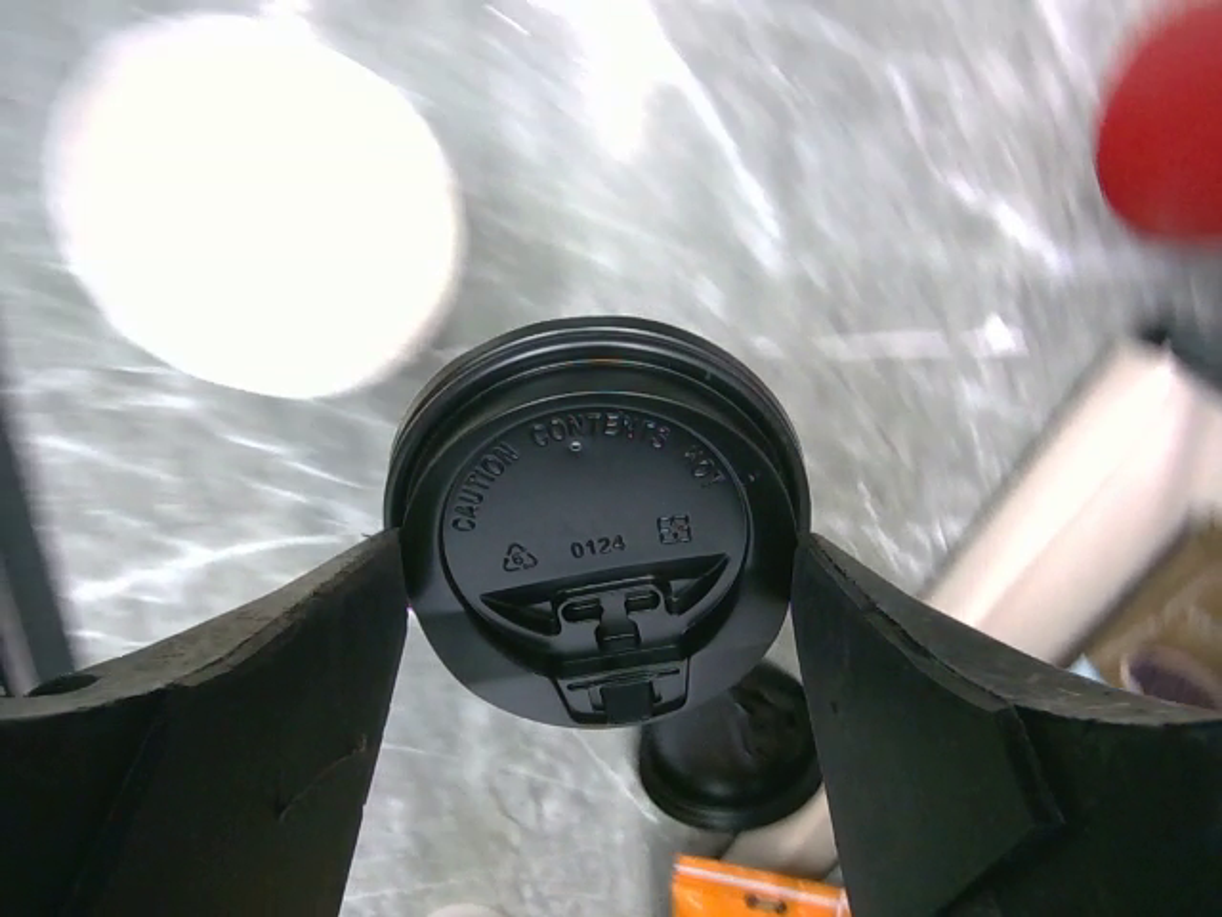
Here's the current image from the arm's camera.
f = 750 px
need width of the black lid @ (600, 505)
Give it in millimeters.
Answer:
79
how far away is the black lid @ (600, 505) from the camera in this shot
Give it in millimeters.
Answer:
139
